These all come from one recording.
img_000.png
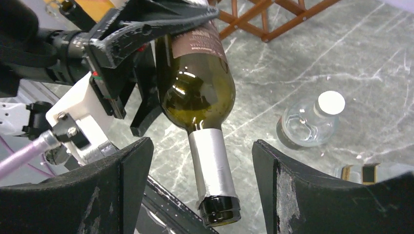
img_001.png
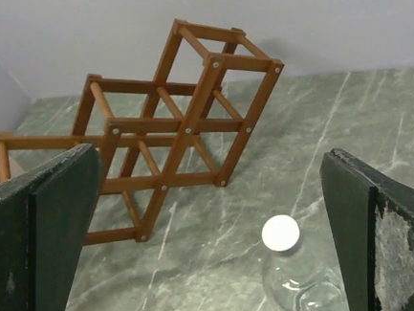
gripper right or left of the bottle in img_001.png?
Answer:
Left
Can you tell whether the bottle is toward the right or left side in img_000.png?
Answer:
Right
